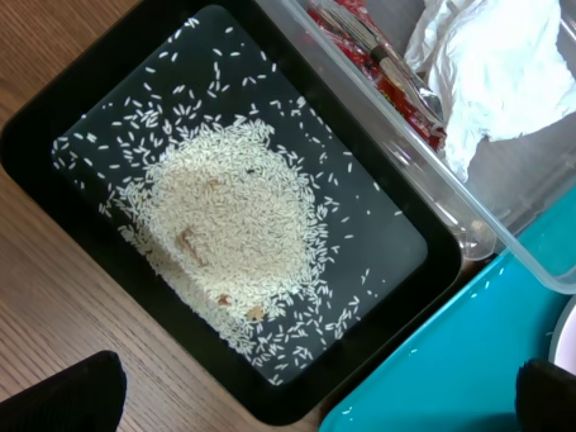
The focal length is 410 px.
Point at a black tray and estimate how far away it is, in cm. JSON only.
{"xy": [100, 70], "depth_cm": 27.4}
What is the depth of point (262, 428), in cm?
33.1
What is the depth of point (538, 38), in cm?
29.2
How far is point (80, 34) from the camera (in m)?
0.29
